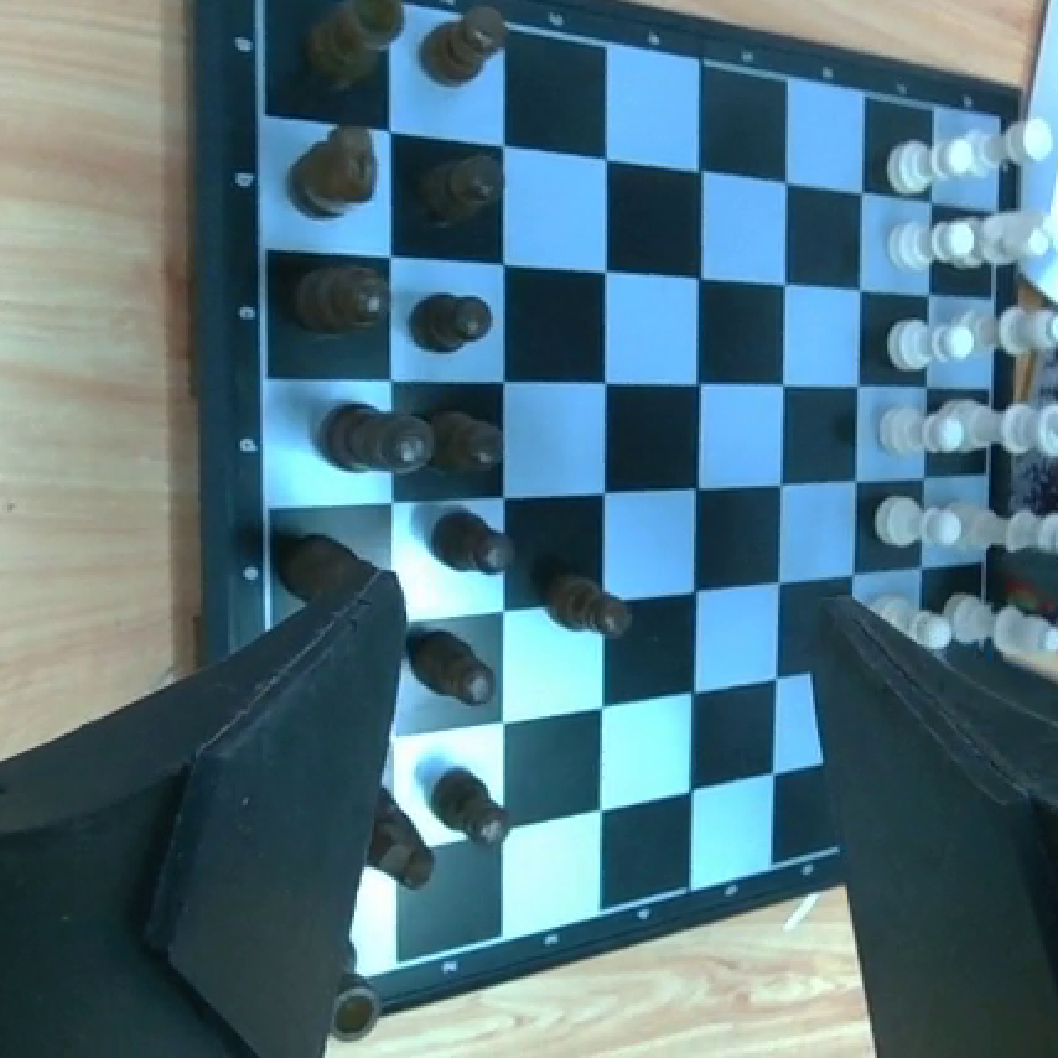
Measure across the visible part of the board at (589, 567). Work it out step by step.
True size ≈ 27.6 cm
Opposite edges: (578, 958), (605, 2)
Size in pixels = √((605 − 578)² + (958 − 2)²) = 956 px
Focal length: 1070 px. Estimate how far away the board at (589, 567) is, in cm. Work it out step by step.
Distance = focal length × true size ÷ size in pixels = 1070 × 27.6 ÷ 956 = 30.9 cm
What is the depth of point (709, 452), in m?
0.326
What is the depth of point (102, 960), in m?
0.063
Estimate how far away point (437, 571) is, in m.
0.285
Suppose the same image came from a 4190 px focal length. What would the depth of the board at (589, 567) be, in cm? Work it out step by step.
Distance = focal length × true size ÷ size in pixels = 4190 × 27.6 ÷ 956 = 121.0 cm
